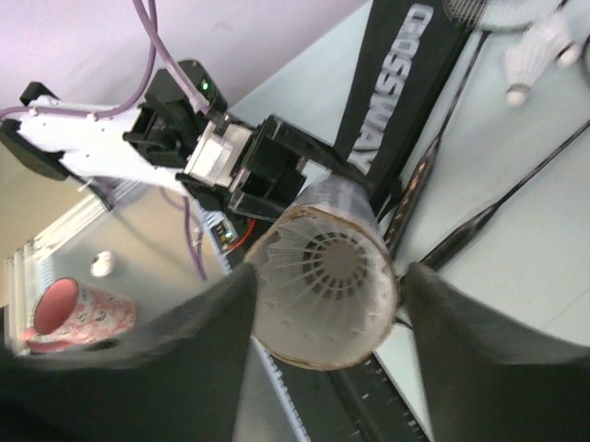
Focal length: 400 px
the surface at (72, 98) depth value = 760mm
the shuttlecock at (329, 272) depth value = 186mm
farther from lens, the surface at (203, 387) or the surface at (217, 82) = The surface at (217, 82)
Euclidean distance the shuttlecock at (329, 272) to the surface at (72, 98) = 755mm
the surface at (210, 36) observed depth = 779mm
the surface at (266, 333) depth from viewpoint = 171mm
the surface at (232, 24) depth estimate = 780mm
